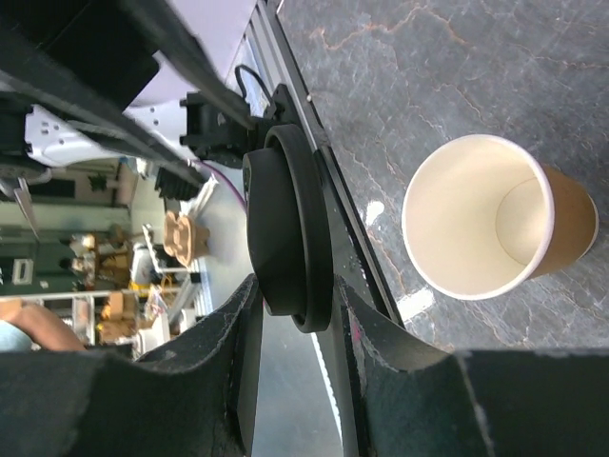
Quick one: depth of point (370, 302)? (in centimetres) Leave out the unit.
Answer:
39.3
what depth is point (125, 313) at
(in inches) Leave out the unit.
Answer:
138.9
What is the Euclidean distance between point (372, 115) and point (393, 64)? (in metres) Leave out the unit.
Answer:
0.054
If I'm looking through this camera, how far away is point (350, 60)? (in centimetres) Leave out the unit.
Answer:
43.3
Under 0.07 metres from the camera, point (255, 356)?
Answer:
Nope
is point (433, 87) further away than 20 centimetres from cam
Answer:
Yep
